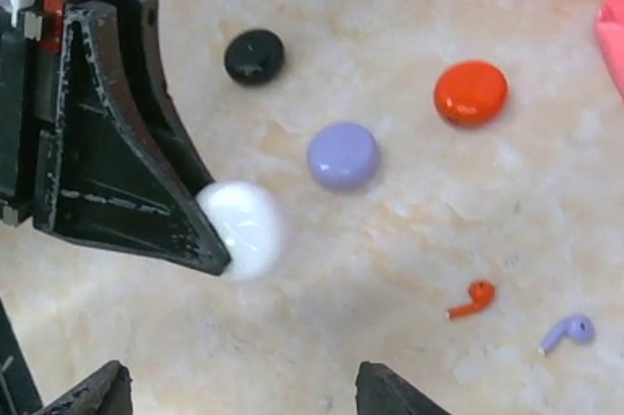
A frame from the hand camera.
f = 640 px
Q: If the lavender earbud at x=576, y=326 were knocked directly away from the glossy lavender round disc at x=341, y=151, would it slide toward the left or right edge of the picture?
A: right
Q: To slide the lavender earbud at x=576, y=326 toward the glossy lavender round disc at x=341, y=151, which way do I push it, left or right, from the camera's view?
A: left
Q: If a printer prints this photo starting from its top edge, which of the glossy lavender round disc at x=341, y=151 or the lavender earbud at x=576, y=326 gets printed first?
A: the glossy lavender round disc
